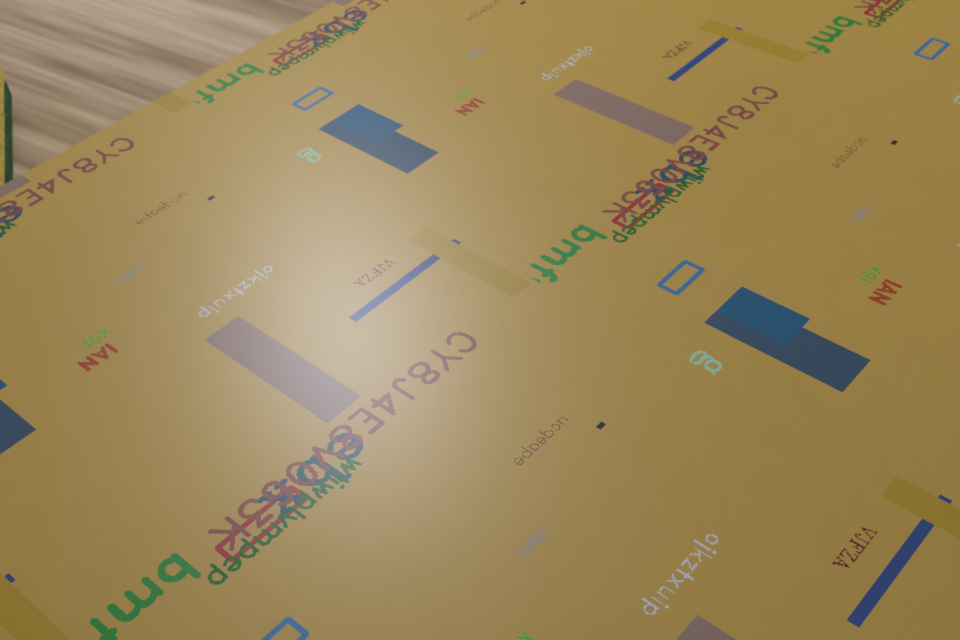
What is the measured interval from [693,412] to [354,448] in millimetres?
49

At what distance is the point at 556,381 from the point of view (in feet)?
0.591

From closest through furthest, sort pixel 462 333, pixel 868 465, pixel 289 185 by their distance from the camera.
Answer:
1. pixel 868 465
2. pixel 462 333
3. pixel 289 185

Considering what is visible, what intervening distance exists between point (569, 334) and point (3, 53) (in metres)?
0.255

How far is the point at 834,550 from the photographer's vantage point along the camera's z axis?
0.510 feet

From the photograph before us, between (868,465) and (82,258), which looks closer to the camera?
(868,465)

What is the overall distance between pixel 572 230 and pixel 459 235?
0.019 meters

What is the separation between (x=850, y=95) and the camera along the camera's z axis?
23.1cm

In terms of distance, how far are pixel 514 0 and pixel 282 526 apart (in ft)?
0.478

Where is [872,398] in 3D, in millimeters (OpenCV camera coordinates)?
(57, 11, 174)

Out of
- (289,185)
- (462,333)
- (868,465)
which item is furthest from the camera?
(289,185)

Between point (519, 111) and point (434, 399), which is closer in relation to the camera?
point (434, 399)

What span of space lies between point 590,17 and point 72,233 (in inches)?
4.60

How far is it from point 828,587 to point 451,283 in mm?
78

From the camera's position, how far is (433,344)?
18.7 cm

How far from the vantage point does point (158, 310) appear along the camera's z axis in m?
0.196

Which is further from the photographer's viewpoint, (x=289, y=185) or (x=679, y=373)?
(x=289, y=185)

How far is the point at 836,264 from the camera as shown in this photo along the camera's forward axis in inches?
7.72

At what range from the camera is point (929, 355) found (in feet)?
0.591

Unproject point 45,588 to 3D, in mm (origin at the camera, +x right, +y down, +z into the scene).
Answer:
(-57, 35, 158)

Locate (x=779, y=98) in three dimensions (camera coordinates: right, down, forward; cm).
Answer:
(5.8, -4.3, 23.2)

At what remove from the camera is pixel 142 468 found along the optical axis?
0.172 meters

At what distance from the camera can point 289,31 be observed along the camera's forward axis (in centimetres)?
26.0
